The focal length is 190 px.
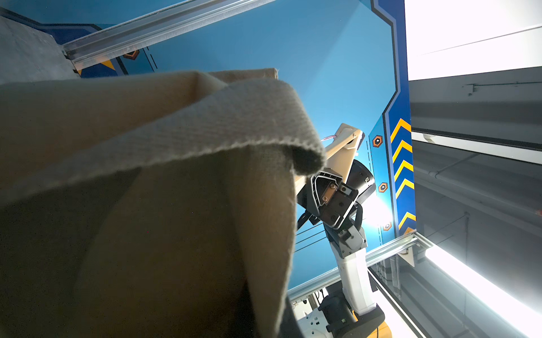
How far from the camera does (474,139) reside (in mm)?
1477

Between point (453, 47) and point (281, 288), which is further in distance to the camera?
point (453, 47)

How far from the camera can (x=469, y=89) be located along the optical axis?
215.0 centimetres

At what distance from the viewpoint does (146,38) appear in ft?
1.610

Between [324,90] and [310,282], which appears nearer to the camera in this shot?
[324,90]

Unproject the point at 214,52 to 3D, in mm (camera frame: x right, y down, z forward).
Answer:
(-144, -303, 541)

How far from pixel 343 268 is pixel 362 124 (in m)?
0.481

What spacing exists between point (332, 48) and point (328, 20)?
2.79 inches

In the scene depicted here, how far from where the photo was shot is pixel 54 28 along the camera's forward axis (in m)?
0.387

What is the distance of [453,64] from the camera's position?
4.711 feet

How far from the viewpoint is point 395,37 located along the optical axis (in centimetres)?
62.0

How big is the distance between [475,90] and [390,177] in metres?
2.398

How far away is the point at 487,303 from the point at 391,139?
56.8 centimetres

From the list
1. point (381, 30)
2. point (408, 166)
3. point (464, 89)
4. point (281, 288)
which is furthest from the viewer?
point (464, 89)

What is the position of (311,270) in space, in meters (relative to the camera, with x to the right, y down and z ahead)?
(0.200, 0.424, 0.817)

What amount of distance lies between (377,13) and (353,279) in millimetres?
718

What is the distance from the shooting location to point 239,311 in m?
0.071

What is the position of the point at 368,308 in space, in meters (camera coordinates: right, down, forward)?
(0.242, 0.315, 0.443)

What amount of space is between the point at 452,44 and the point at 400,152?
4.315 ft

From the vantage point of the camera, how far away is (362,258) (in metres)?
0.402

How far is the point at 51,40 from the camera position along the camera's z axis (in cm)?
40.0

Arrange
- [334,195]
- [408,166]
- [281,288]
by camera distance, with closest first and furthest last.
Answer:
[281,288] → [334,195] → [408,166]
